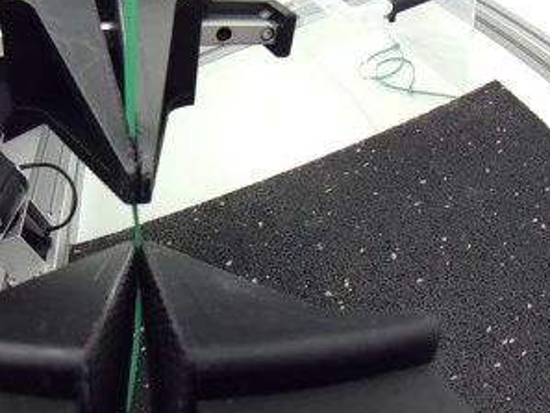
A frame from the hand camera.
**Question:** depth of the spot at pixel (336, 282)
**Answer:** 14.9 inches.

**Question:** Which has the larger depth value, the spot at pixel (300, 69) or the spot at pixel (125, 152)?
**Answer:** The spot at pixel (300, 69).

**Question:** Find the distance between the spot at pixel (271, 389) and the camera.
**Answer:** 1.7 inches.

**Question:** Range to the spot at pixel (378, 80)?
**Answer:** 22.2 inches.

